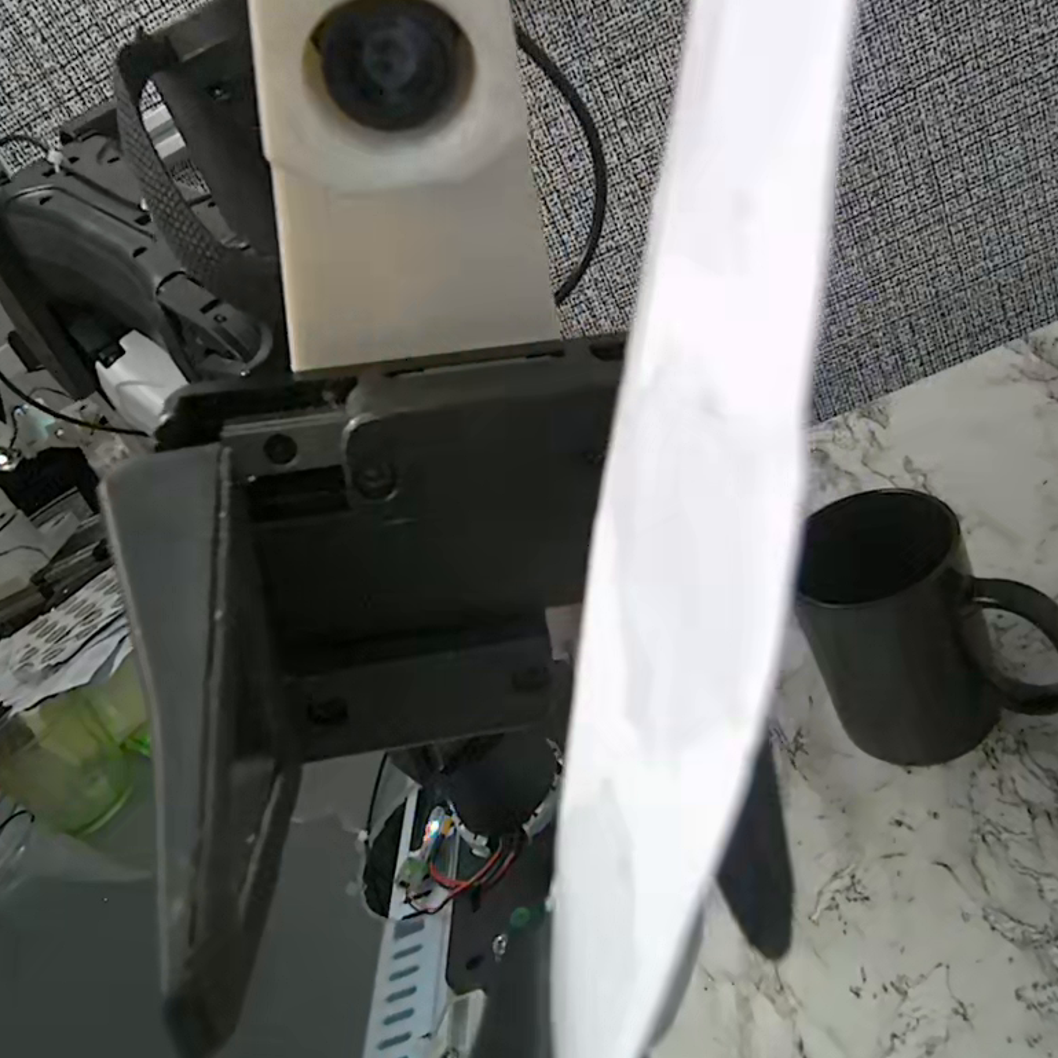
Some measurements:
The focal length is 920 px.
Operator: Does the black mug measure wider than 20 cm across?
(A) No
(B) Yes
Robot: A
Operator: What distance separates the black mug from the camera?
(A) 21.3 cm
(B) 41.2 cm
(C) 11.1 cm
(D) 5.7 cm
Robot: B
